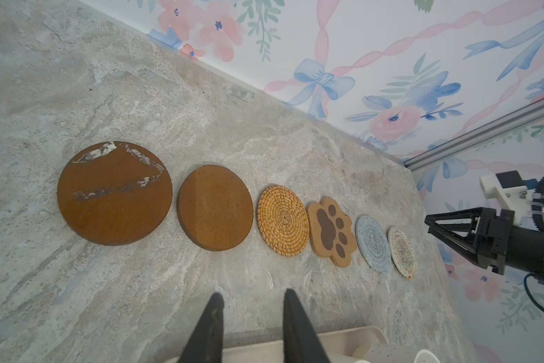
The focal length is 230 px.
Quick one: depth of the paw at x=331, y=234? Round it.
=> 41 centimetres
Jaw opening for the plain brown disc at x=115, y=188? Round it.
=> 11 centimetres
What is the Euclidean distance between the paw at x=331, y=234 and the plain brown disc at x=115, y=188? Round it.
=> 35 centimetres
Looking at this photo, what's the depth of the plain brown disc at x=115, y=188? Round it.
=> 25 centimetres
